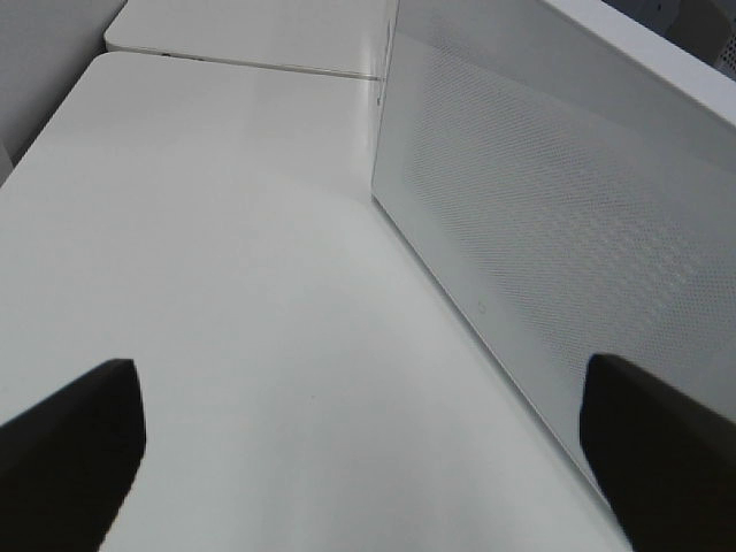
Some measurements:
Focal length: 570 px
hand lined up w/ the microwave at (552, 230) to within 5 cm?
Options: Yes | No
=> No
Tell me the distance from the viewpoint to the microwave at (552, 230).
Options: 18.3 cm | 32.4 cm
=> 32.4 cm
